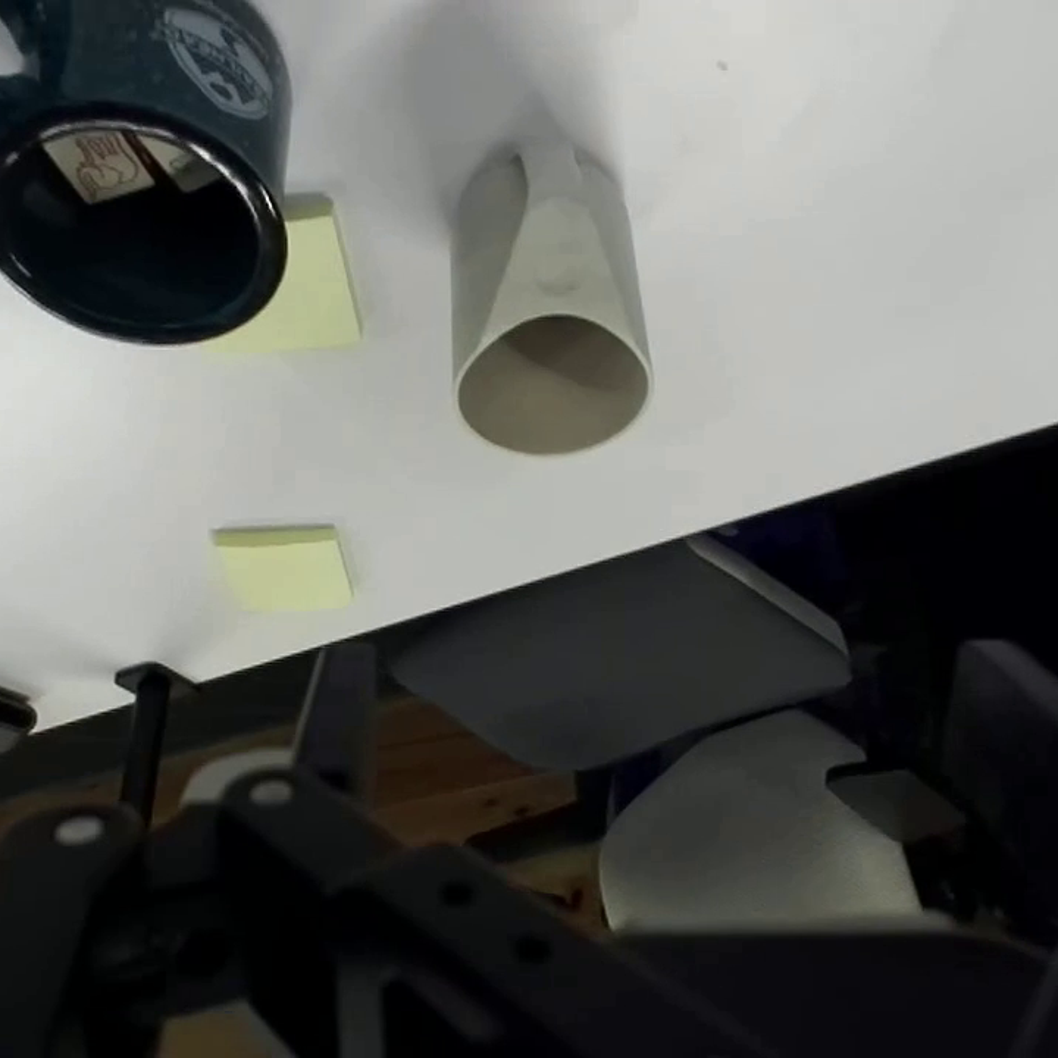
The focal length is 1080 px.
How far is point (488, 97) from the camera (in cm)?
42.7
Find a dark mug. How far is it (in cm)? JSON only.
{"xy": [71, 207], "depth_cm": 38.7}
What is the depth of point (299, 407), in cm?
57.9
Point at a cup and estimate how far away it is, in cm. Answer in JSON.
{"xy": [548, 303], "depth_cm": 39.2}
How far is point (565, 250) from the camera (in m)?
0.38
